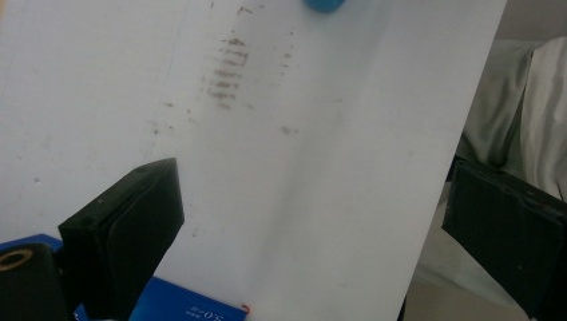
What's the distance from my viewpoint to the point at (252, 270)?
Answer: 296 millimetres.
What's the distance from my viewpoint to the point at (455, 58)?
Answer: 277 millimetres.
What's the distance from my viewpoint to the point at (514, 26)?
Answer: 781 millimetres.
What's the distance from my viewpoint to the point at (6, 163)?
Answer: 320 millimetres.
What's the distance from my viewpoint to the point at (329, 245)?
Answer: 289 millimetres.
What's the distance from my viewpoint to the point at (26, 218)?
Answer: 319 millimetres.
